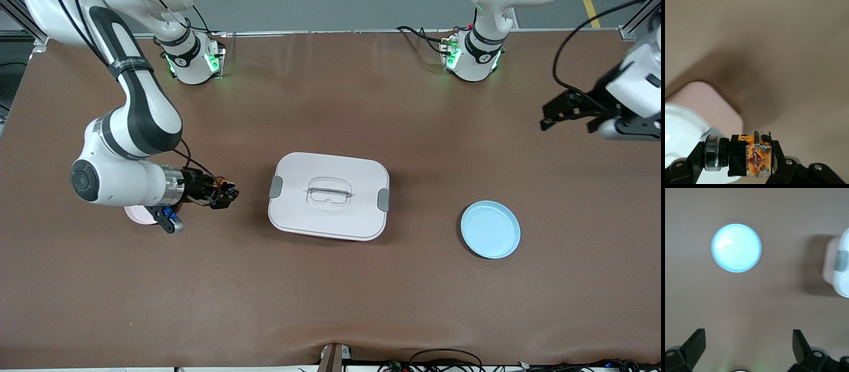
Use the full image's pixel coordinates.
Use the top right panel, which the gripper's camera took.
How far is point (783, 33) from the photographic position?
0.299m

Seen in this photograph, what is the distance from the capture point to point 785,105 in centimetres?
39.7

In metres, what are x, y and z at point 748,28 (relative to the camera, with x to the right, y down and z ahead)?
(-0.018, -0.127, 0.295)

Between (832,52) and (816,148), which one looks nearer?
(832,52)

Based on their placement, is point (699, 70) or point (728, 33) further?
point (699, 70)

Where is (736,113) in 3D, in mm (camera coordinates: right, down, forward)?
(-57, 61, 417)

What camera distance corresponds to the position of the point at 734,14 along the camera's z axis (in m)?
0.283

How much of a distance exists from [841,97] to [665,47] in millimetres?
432

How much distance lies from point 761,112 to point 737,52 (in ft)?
0.576

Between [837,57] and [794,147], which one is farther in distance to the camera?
[794,147]

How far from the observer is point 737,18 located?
28.6 centimetres

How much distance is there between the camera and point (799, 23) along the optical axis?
289 mm

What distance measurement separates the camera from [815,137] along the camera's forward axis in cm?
45.7

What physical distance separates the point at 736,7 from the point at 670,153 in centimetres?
31.2

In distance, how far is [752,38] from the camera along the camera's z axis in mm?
306

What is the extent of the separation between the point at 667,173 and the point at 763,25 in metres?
0.279

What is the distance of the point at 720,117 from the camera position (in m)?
0.330
